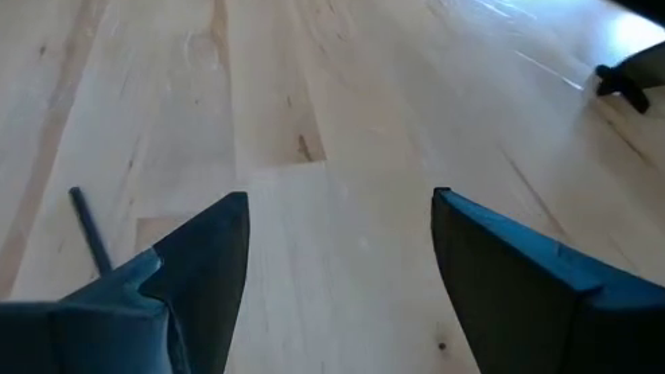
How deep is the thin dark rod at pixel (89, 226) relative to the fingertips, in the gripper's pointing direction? 62 millimeters
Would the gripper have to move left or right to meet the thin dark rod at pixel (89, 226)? left
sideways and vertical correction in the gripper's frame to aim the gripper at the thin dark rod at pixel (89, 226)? 100 millimeters to the left, 45 millimeters down
